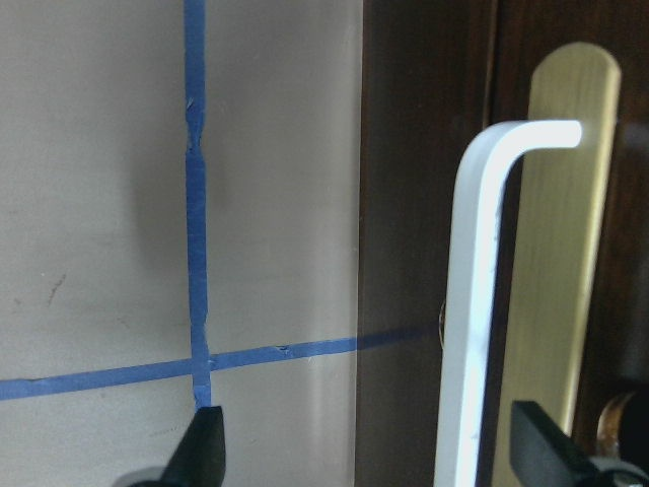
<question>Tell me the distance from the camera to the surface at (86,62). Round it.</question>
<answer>22cm.</answer>
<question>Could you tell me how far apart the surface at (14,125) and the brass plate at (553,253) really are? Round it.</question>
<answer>24cm.</answer>
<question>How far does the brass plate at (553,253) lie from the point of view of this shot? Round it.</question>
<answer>14cm.</answer>
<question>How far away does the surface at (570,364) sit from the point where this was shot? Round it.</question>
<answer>14cm.</answer>
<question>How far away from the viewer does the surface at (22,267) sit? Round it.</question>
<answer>23cm.</answer>
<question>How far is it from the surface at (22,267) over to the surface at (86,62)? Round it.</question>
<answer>11cm.</answer>
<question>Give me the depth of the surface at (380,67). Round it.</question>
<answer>25cm.</answer>
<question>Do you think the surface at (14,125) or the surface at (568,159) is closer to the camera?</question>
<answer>The surface at (568,159).</answer>
